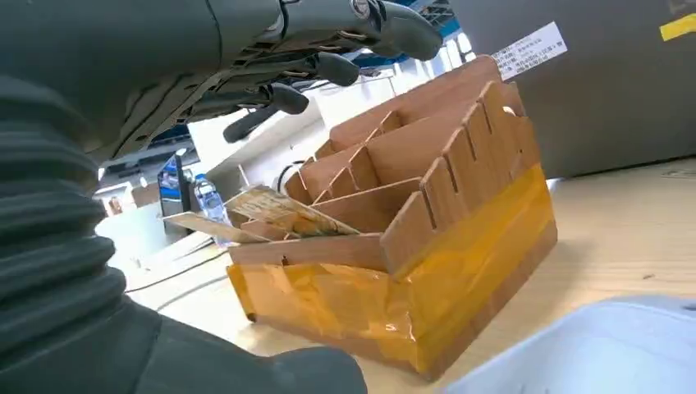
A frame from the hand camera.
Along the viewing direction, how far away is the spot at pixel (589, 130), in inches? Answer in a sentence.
Looking through the camera, the spot at pixel (589, 130) is about 13.1 inches away.

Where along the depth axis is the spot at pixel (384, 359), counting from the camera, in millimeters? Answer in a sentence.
The camera sees the spot at pixel (384, 359) at a depth of 175 millimeters.

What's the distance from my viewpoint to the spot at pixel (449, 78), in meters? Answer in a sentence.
The camera sees the spot at pixel (449, 78) at a depth of 0.255 meters.

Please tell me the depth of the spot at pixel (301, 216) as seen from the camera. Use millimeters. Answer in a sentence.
From where the picture was taken, the spot at pixel (301, 216) is about 167 millimeters away.

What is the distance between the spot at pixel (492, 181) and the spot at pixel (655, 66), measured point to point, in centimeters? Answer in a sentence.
The Euclidean distance from the spot at pixel (492, 181) to the spot at pixel (655, 66) measures 20.8 centimeters.

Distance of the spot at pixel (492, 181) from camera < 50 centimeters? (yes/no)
yes

